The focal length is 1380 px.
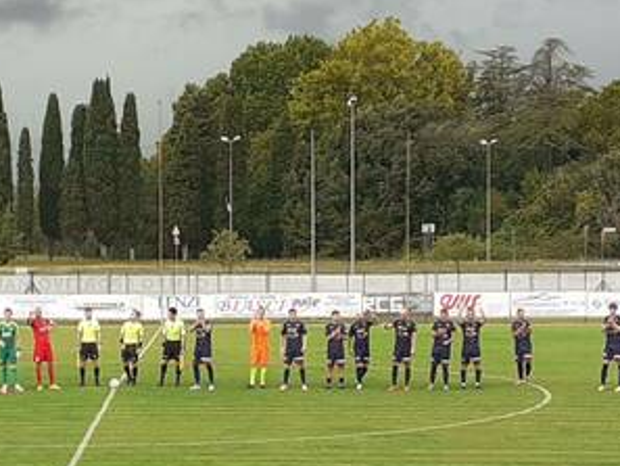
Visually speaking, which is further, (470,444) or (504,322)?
(504,322)

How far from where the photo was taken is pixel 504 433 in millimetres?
22599

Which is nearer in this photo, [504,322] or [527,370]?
[527,370]

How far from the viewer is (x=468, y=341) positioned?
30.2 metres

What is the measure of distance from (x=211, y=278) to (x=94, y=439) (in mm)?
46905

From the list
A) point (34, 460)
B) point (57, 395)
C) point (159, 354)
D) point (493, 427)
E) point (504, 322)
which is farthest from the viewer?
point (504, 322)

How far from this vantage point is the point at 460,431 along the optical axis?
74.9 ft

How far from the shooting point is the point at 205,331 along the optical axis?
29101 millimetres

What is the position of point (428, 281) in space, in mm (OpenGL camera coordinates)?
(5480, -2237, -64605)

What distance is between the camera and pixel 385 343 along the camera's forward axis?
151 feet

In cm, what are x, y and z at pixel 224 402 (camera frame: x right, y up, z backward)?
(-169, -334, -2714)

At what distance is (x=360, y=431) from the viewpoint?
74.3ft

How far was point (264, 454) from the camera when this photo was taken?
19.9m

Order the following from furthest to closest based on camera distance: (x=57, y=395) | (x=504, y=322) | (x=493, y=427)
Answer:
(x=504, y=322) > (x=57, y=395) > (x=493, y=427)

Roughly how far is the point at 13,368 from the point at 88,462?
1055 cm

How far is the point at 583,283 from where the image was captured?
65.6 metres

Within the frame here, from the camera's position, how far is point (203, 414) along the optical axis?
2483 cm

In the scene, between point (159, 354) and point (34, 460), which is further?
point (159, 354)

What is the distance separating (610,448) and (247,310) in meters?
38.0

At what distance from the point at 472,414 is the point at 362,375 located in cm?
536

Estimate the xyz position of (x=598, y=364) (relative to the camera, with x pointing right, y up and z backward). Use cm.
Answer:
(741, -341, -3636)

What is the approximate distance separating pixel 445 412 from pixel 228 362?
12672 millimetres

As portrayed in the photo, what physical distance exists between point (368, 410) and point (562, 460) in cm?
659
